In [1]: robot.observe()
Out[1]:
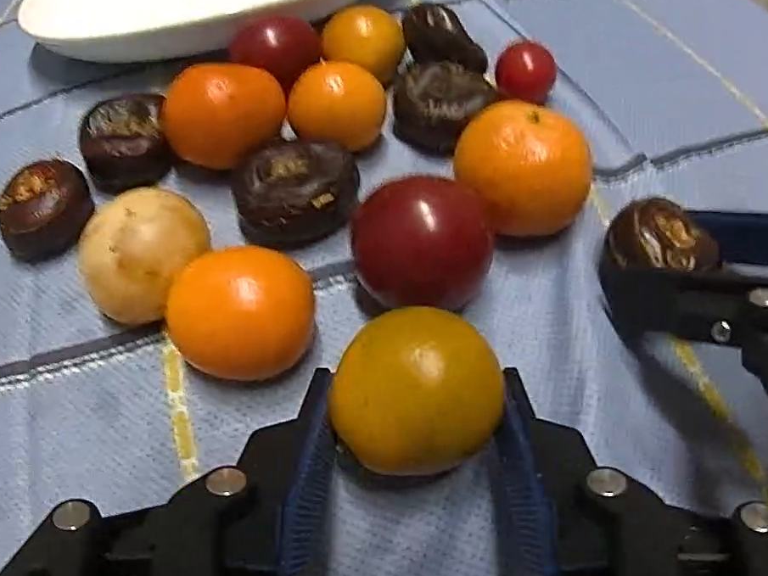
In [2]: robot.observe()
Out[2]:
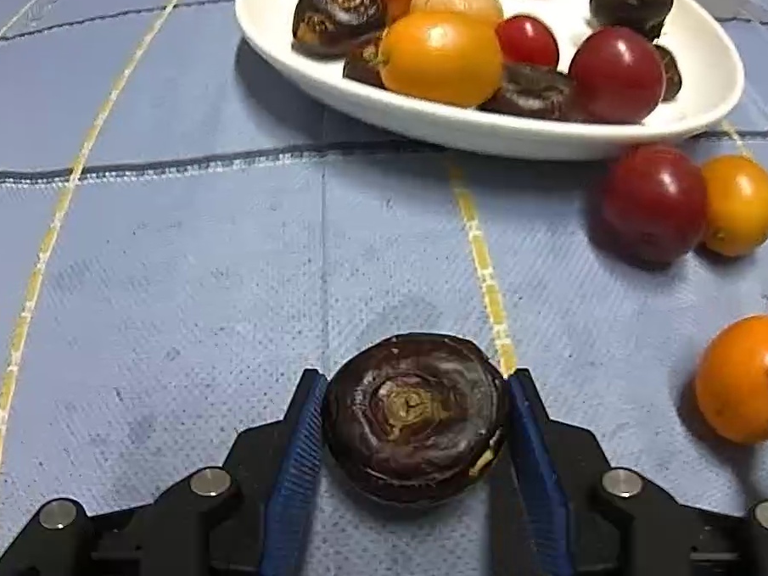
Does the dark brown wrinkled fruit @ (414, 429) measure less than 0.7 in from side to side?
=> no
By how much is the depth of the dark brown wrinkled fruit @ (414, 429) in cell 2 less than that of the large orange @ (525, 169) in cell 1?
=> 1.9 in
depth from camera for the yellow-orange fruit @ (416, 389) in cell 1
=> 3.9 in
